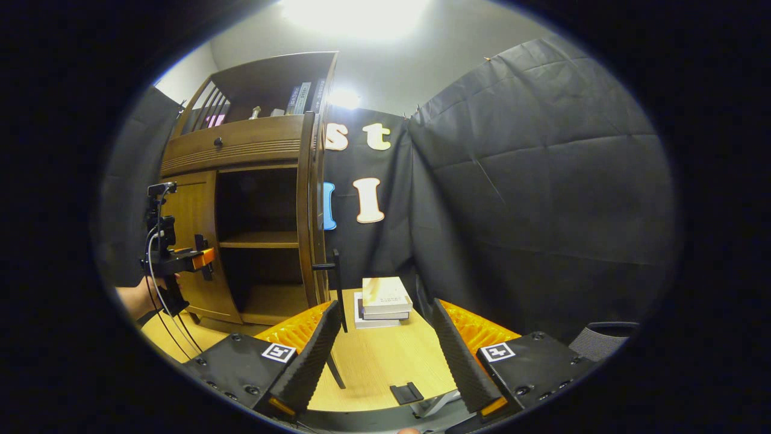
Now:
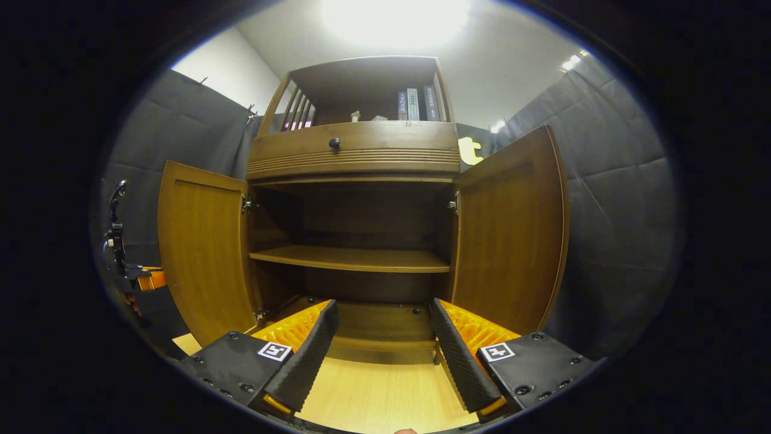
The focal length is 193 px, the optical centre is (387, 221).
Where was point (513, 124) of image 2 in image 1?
[424, 110]
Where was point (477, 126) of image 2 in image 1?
[392, 113]
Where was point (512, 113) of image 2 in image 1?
[426, 100]
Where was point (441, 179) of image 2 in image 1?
[294, 167]
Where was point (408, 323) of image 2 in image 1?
[301, 301]
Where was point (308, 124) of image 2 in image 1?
[221, 119]
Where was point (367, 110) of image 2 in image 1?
[271, 103]
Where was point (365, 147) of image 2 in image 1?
[240, 144]
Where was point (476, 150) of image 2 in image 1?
[384, 136]
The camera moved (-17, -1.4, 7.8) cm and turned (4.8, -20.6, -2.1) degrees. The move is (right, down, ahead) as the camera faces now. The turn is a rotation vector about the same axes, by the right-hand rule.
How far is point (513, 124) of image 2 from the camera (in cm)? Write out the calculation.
In image 1: (424, 110)
Lens distortion: too large to triangulate
Depth by eye ≈ 90.3 cm
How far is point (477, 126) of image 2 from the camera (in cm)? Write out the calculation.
In image 1: (392, 113)
Lens distortion: too large to triangulate
Depth by eye ≈ 124.7 cm
